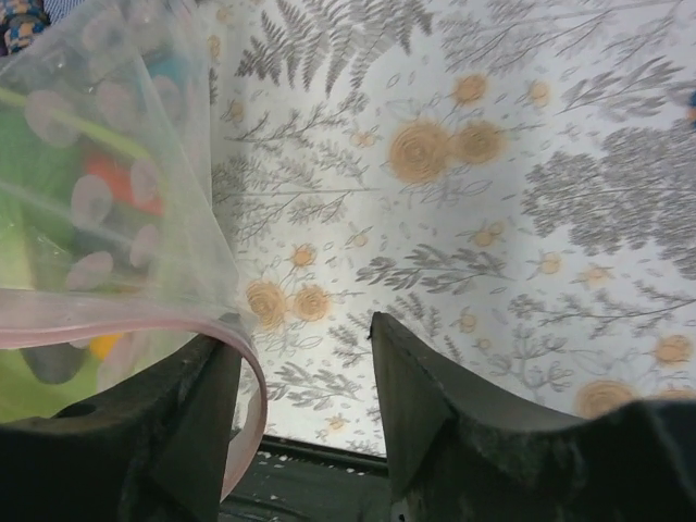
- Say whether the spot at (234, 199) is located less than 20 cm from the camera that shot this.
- no
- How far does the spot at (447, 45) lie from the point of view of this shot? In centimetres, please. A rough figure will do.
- ~34 cm
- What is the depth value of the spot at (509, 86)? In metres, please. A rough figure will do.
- ~0.34 m
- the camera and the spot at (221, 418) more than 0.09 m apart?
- yes
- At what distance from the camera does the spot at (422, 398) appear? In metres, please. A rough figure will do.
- ~0.09 m
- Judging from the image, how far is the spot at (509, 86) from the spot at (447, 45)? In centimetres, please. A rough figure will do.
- ~5 cm
